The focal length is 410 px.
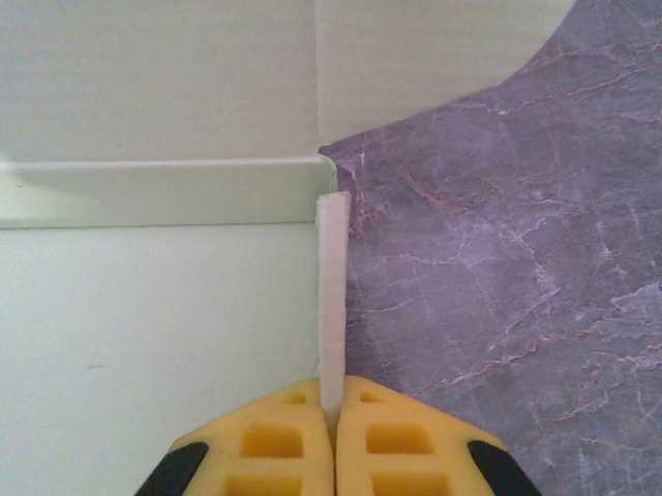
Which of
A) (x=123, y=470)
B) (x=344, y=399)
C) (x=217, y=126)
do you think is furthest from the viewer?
(x=217, y=126)

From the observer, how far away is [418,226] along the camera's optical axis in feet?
0.506

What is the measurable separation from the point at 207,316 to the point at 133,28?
0.111 metres

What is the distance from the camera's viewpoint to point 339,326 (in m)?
0.077

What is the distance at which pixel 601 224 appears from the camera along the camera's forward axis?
156mm

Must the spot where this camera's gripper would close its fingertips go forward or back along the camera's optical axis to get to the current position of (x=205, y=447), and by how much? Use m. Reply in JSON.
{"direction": "back", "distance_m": 0.030}

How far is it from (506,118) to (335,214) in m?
0.117

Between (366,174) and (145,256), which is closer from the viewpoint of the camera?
(145,256)

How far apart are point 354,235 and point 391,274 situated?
0.066 feet

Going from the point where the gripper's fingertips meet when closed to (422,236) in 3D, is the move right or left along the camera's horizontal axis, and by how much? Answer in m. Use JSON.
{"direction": "right", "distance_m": 0.033}

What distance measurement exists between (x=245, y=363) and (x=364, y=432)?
2.79 inches

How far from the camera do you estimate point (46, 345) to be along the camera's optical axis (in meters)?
0.132

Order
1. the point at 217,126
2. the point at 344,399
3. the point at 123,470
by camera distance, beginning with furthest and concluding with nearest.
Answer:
the point at 217,126, the point at 123,470, the point at 344,399

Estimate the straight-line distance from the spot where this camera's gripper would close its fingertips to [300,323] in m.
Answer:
0.042

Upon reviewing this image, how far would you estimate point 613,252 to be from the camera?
154 mm

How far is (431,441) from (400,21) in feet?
0.502

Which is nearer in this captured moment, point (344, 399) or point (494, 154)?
point (344, 399)

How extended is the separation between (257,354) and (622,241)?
14.4 cm

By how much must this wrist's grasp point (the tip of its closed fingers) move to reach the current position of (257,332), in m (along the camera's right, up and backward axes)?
(-0.026, 0.007, -0.039)

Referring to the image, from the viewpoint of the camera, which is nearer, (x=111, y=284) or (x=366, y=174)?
(x=111, y=284)

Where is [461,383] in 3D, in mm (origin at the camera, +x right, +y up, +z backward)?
(46, -50, -145)

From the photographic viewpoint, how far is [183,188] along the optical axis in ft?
0.440

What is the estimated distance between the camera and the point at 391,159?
15.8 centimetres

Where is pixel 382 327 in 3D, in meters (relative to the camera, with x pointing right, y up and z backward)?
(0.017, -0.030, -0.148)

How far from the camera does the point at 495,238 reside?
0.154 metres

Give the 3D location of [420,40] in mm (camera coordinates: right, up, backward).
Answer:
(34, 82, -161)

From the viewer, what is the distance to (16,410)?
129mm
